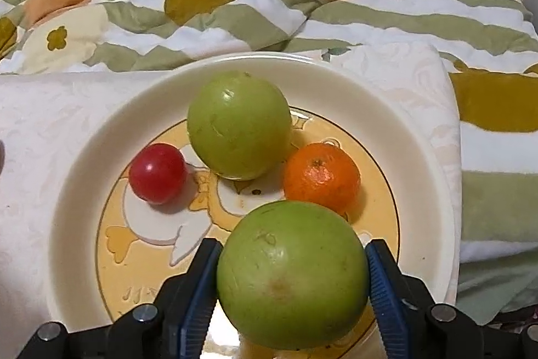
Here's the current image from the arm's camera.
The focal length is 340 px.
gripper opening for the big green fruit at pixel (292,264) - 4.6 centimeters
camera-to-cream plate distance - 16.3 centimeters
the cherry tomato at pixel (158,170) distance from the big green fruit at pixel (292,264) - 10.1 centimeters
deeper of the big green fruit at pixel (292,264) and the cherry tomato at pixel (158,170) - the cherry tomato
